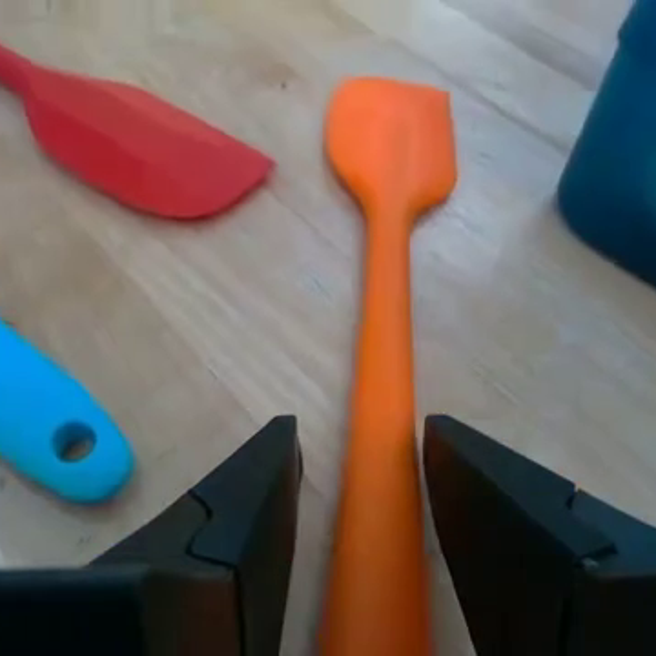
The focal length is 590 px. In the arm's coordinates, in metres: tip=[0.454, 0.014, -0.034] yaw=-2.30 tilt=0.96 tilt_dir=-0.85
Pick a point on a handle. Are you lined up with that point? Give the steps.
Handle: pixel (376, 529)
Where the gripper would land if lowered vertically: (351, 439)
Gap right in the picture ≈ 0.003 m
Gap up in the picture ≈ -0.017 m
Picture right, in the arm's axes = (cos(yaw), sin(yaw)) = (cos(-2.30), sin(-2.30)) = (-0.666, -0.746)
Picture up, in the arm's axes = (-sin(yaw), cos(yaw)) = (0.746, -0.666)
Move = gap right * picture right + gap up * picture up = 0.003 * (-0.666, -0.746) + (-0.017) * (0.746, -0.666) = (-0.015, 0.009) m
Target = tip + move = (0.454, 0.014) + (-0.015, 0.009) = (0.439, 0.023) m
Length of the move = sqrt((-0.015)^2 + 0.009^2) = 0.017 m
Lined up (within 0.02 m)? 0.017 < 0.02, so yes
